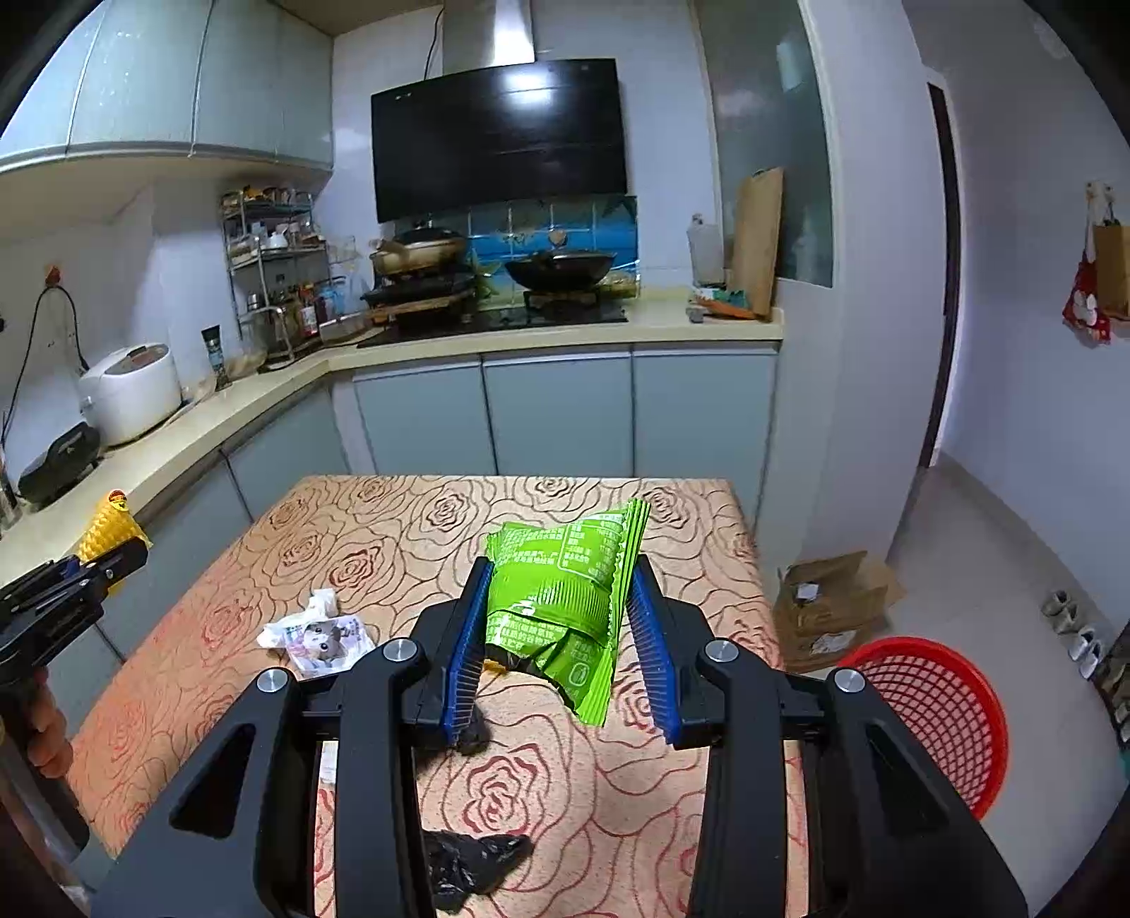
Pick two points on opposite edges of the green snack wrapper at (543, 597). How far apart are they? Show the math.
True size ~ 3.4 cm
Opposite edges: (489, 586), (622, 613)
Size in pixels = sqrt((622 - 489)**2 + (613 - 586)**2) = 136 px
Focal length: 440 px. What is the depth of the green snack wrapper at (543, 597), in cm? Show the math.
Depth = focal length * true size / size in pixels = 440 * 3.4 / 136 = 11.0 cm
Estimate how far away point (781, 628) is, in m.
0.944
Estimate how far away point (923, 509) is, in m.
1.415
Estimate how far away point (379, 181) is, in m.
1.156
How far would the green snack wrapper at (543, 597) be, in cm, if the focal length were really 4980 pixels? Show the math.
Depth = focal length * true size / size in pixels = 4980 * 3.4 / 136 = 124.5 cm
